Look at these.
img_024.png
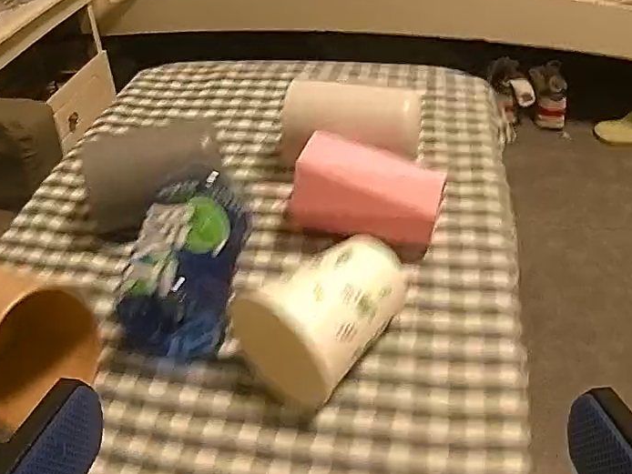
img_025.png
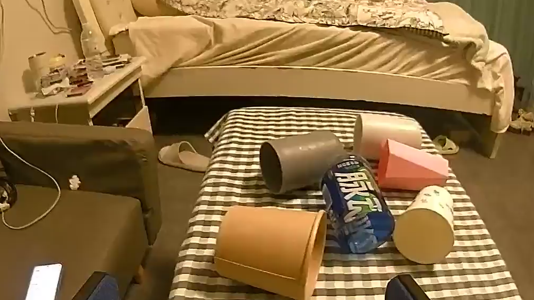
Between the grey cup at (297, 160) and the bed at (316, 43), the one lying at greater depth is the bed.
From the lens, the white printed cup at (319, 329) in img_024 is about 27 cm away.
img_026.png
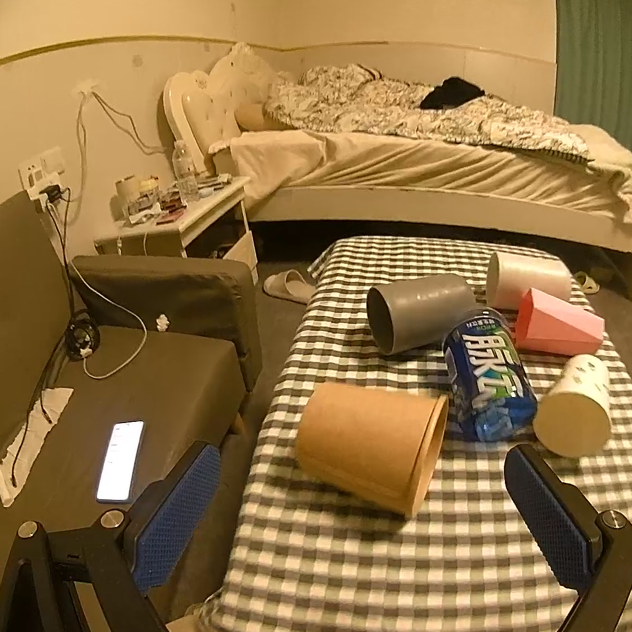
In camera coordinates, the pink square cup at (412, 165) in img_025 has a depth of 40 cm.
